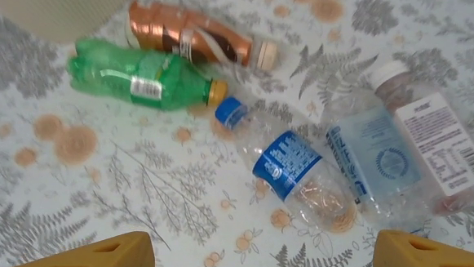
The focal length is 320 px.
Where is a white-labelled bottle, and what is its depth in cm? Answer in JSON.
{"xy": [436, 147], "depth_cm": 30.2}
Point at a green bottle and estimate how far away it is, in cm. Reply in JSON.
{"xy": [135, 77], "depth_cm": 31.5}
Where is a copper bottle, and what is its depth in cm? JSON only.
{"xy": [200, 36], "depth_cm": 33.9}
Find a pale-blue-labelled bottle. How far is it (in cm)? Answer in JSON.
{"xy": [377, 164], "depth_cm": 28.5}
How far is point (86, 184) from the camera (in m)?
0.340
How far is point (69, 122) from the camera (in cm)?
36.5
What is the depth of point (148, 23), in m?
0.337
